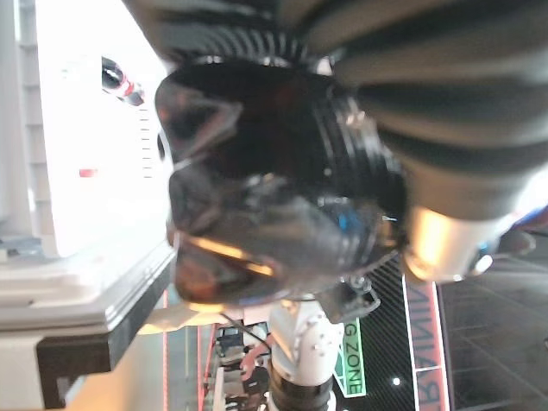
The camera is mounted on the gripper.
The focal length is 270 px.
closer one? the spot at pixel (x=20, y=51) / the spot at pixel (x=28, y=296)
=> the spot at pixel (x=28, y=296)
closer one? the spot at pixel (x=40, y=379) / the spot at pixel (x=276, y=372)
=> the spot at pixel (x=40, y=379)
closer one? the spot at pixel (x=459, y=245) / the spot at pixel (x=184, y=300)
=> the spot at pixel (x=459, y=245)
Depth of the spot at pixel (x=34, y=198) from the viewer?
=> 8.6 inches
